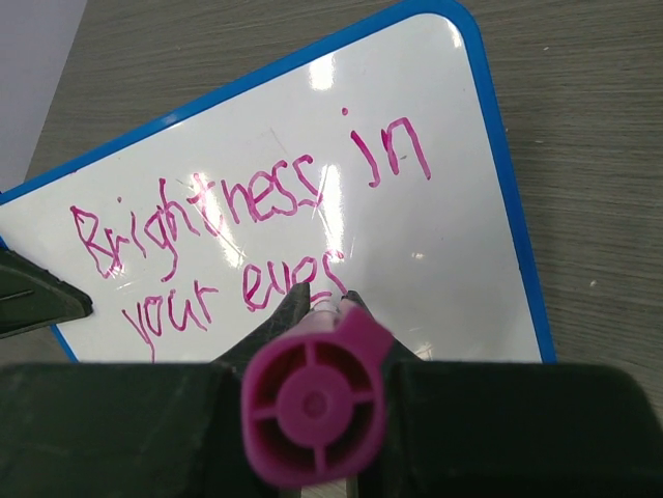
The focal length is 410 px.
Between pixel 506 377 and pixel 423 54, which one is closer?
pixel 506 377

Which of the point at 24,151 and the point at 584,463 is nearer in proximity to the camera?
the point at 584,463

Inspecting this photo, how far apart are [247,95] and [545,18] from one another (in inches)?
8.32

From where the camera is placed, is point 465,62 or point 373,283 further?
point 373,283

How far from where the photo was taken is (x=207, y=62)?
0.428 m

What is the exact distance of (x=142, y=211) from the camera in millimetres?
212

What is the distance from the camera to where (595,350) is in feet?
0.681

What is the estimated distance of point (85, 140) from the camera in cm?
52.3

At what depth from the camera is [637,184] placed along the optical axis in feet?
0.704

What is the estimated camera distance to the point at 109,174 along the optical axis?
8.28 inches

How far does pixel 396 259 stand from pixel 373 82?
7.3 cm

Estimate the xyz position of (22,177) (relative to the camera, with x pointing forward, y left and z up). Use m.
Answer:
(0.615, 0.477, 0.108)

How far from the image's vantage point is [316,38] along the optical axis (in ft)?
1.168

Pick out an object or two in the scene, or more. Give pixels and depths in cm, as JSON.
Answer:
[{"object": "pink-capped marker", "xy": [313, 398], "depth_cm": 5.2}]

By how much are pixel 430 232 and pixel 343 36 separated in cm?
8.4

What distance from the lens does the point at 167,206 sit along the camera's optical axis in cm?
20.6

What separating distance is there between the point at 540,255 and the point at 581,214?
0.032 m

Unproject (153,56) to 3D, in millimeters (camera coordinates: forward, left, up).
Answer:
(485, 216, 232)
